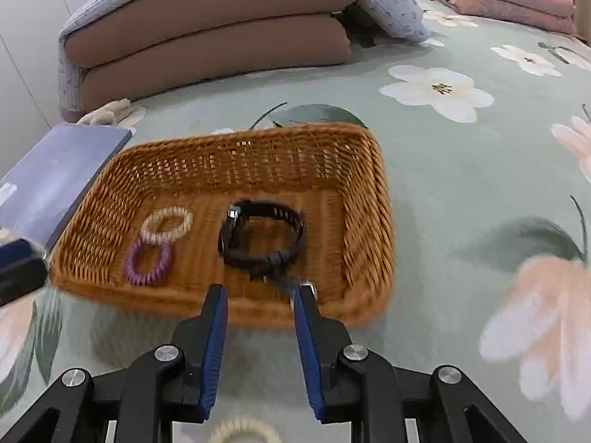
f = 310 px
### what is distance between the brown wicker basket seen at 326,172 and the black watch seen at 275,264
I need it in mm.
118 millimeters

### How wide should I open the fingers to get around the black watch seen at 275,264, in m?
0.059 meters

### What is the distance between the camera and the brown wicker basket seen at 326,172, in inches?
11.5 inches

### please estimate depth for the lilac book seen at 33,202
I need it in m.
0.368 meters

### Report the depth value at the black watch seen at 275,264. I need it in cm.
21.9 centimeters

